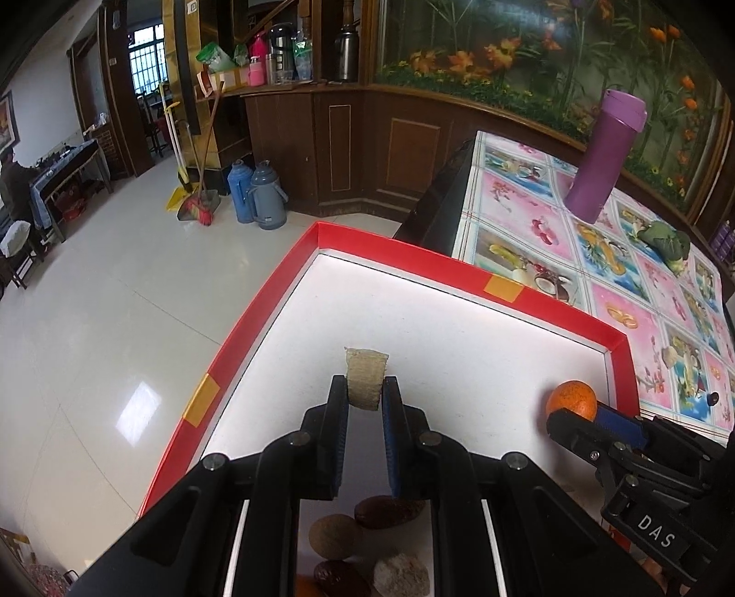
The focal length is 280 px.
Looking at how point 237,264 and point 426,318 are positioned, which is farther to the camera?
point 237,264

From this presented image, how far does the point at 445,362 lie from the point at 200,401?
132 mm

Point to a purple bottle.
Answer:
[604, 156]

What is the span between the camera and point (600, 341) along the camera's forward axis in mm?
166

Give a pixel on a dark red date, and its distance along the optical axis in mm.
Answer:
(388, 510), 97 mm

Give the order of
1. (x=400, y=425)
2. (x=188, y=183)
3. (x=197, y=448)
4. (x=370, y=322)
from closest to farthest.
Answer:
(x=400, y=425)
(x=197, y=448)
(x=370, y=322)
(x=188, y=183)

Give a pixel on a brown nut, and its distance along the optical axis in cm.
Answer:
(333,535), 8.5 cm

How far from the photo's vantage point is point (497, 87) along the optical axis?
0.822 m

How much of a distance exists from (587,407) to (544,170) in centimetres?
45.5

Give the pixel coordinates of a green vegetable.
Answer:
(666,241)

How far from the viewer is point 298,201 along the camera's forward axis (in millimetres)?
1458

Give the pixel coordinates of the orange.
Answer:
[571, 398]

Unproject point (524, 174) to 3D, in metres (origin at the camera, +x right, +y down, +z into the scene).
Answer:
(0.261, -0.222, 0.371)

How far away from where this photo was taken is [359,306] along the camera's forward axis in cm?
17.6

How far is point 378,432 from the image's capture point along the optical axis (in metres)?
0.131

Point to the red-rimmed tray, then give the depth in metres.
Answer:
[464, 267], 0.172 metres

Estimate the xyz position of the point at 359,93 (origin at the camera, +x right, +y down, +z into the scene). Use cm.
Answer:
(-2.6, -97.6, 100.4)

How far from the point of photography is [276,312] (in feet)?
0.538

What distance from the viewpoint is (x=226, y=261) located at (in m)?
1.292

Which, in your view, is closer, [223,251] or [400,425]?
[400,425]

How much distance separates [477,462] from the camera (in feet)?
0.222

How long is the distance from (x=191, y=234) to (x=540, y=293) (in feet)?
5.838

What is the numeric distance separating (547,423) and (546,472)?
34 mm
